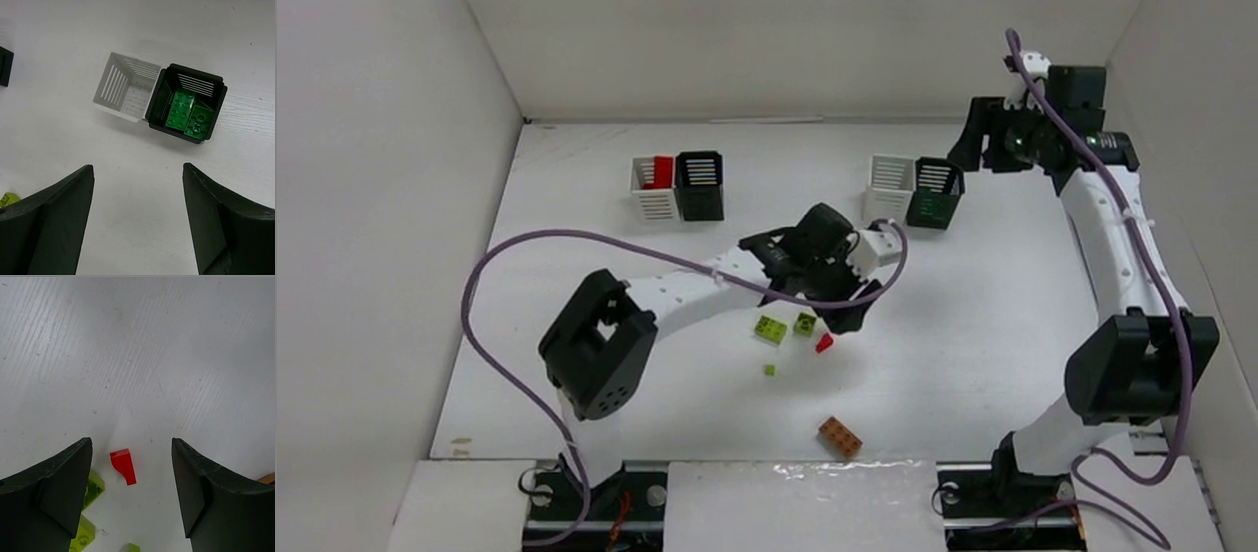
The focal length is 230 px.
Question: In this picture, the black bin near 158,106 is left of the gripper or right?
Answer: Hmm, right.

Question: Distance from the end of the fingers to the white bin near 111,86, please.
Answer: The gap is 0.225m.

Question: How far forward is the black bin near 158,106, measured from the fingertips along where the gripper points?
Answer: About 0.154m.

